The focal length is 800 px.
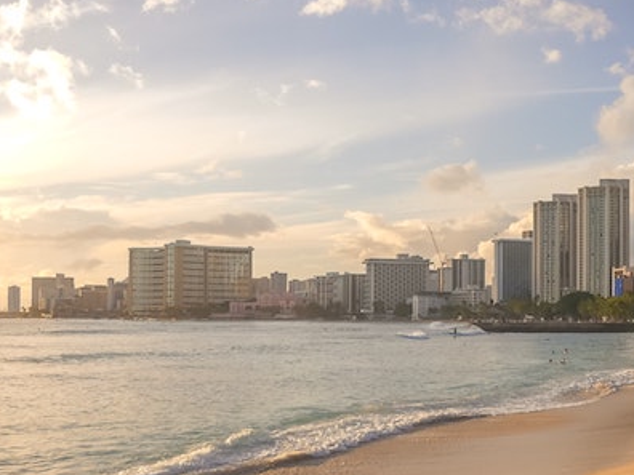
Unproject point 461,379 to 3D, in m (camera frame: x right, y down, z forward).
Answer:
(6.26, 6.17, 34.01)

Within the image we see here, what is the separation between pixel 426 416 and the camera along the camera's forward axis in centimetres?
1913

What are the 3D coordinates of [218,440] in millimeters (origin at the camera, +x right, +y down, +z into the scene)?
(-2017, 4245, 17005)

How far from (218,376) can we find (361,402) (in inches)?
554

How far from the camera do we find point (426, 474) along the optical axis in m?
12.1

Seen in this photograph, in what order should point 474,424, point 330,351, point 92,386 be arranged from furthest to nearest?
point 330,351, point 92,386, point 474,424

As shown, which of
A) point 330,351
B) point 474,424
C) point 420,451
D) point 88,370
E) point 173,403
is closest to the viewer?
point 420,451

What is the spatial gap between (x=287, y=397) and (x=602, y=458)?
15.4m

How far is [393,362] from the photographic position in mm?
48468

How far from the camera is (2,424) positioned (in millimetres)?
20926

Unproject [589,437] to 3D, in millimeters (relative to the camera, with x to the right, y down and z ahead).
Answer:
(5361, 3947, 15161)

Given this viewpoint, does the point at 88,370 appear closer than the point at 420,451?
No

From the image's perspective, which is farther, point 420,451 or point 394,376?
point 394,376

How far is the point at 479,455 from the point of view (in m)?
13.6

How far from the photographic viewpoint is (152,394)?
28751mm

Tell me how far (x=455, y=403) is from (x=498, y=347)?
5319cm

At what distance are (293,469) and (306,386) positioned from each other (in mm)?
18298

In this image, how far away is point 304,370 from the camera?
40977 mm

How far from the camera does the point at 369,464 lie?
13.2 meters

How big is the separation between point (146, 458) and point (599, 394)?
1516cm

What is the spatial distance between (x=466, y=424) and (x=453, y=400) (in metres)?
6.66

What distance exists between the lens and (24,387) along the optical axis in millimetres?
32951

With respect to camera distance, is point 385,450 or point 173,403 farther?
point 173,403
